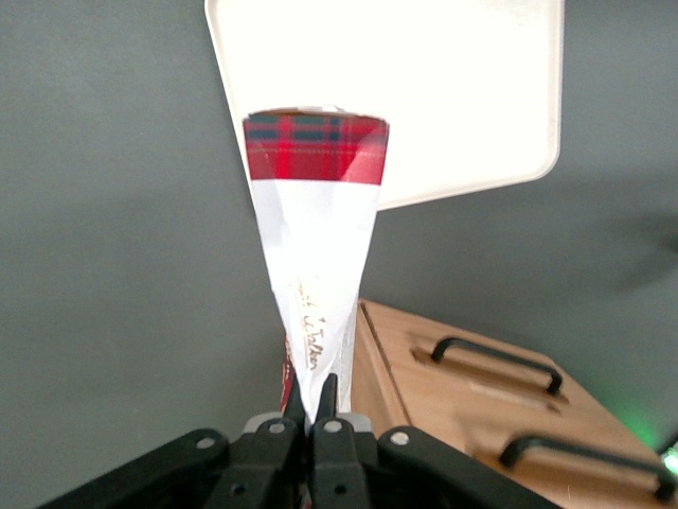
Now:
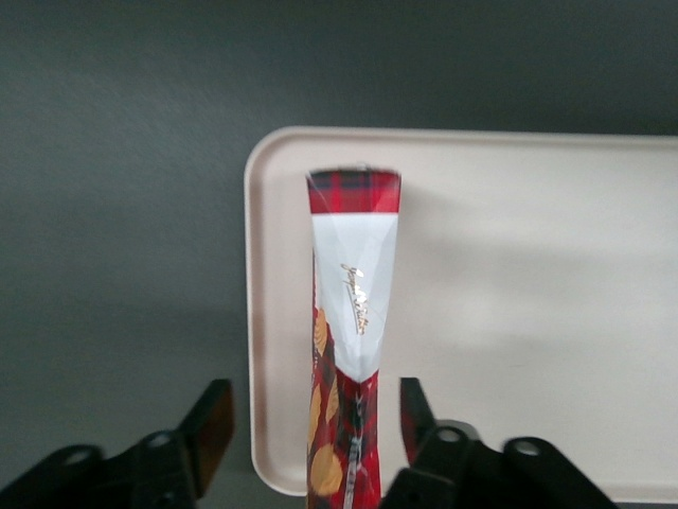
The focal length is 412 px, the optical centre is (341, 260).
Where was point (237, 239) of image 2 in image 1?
[209, 59]
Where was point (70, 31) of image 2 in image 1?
out of view
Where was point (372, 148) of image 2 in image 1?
out of view
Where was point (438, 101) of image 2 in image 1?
out of view
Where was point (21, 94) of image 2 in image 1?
out of view
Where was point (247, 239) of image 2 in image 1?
[216, 56]
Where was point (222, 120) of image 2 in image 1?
out of view
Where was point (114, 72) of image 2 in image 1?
out of view
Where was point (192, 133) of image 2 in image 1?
out of view
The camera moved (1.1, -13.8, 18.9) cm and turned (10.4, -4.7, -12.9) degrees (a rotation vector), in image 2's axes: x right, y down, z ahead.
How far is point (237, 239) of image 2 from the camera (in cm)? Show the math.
In image 1: (209, 59)
Lens distortion: small
With the camera's turn undone = (209, 59) rotated by (-10.4, 4.7, 12.9) degrees = (289, 129)
Disparity in y = 129 - 239 = -110 px
Pixels from centre = 129 - 260 = -131 px
Depth = (focal length * move down - pixels from centre * move ahead) / disparity = (412 * (-13.8) - (-131) * 18.9) / (-110) = (-5685.6 - (-2475.9)) / (-110) = -3209.7 / (-110) = 29.2 cm
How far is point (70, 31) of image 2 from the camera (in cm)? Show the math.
In image 1: out of view, so can't triangulate
Depth: about 26.2 cm
